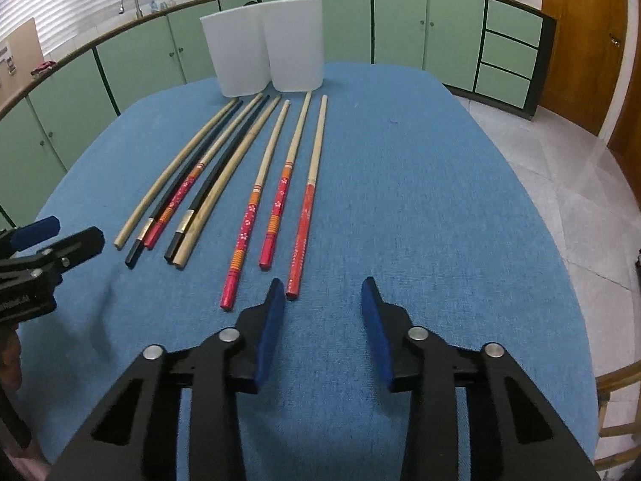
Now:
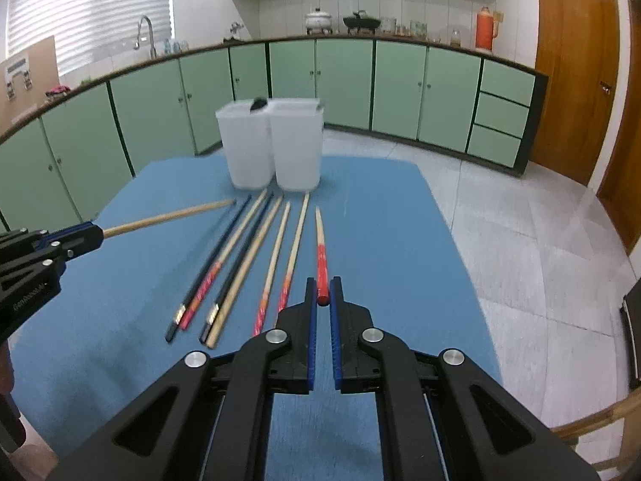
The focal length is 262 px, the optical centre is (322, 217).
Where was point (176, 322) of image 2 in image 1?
[140, 239]
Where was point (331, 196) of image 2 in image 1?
[337, 94]
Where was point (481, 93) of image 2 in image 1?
[487, 31]
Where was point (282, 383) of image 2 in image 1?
on the gripper
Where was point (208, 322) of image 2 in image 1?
[180, 231]
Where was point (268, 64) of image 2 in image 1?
hidden
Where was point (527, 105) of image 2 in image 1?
[535, 46]
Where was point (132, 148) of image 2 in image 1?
[125, 109]
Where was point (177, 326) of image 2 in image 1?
[141, 245]
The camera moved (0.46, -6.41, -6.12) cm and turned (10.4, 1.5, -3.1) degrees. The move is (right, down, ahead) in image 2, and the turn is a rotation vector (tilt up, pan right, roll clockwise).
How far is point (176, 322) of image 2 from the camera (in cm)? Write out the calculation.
Match in image 1: (140, 239)
Lens distortion: too large to triangulate
Depth ≈ 20.7 cm
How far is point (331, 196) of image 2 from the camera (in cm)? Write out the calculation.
Match in image 1: (337, 94)
Lens distortion: too large to triangulate
Depth ≈ 37.4 cm
